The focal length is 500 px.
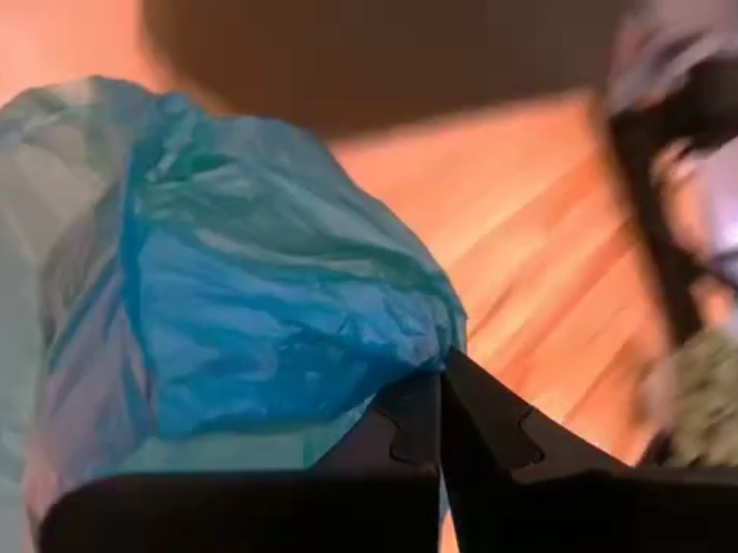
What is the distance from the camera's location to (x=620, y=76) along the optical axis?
578 mm

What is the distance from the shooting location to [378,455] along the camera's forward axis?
6.0 cm

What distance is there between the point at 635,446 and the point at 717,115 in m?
0.394

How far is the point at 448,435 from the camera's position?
0.084 m

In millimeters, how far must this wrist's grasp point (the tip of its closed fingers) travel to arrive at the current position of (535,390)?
438

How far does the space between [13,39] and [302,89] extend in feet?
0.569

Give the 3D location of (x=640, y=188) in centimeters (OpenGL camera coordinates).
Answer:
(33.1, 10.8, -58.9)

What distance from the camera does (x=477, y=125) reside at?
47.7 centimetres

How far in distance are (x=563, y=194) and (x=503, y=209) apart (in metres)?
0.099

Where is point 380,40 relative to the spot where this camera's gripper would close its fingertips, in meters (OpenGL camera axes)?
(-0.005, 0.218, -0.309)

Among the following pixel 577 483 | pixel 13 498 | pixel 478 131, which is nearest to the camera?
pixel 577 483

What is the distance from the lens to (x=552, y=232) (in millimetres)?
531

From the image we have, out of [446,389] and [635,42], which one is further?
[635,42]

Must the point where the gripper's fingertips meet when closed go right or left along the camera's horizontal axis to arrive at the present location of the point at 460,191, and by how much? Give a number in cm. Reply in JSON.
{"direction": "right", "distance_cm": 7.0}

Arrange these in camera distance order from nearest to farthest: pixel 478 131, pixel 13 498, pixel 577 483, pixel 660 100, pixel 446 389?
pixel 577 483, pixel 446 389, pixel 13 498, pixel 478 131, pixel 660 100

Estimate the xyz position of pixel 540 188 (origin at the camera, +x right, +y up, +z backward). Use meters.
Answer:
(0.183, 0.094, -0.522)

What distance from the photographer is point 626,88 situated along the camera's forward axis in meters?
0.577

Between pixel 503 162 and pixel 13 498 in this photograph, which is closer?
pixel 13 498

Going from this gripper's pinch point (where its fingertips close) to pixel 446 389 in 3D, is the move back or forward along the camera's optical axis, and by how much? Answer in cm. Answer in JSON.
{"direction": "back", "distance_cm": 2.6}

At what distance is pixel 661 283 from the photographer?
62.4 cm

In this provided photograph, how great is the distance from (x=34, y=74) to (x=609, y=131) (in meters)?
0.571

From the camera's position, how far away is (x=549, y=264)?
1.727ft

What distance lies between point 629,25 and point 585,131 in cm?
17.6

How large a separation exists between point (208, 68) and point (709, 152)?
513 millimetres

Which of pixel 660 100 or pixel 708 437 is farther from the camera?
pixel 660 100

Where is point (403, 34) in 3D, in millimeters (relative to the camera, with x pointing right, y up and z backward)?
(30, 210, -431)

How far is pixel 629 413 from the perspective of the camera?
60.0 centimetres
